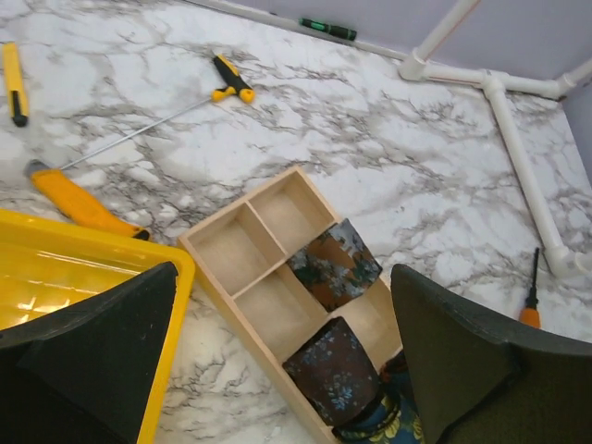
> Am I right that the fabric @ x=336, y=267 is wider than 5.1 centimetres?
yes
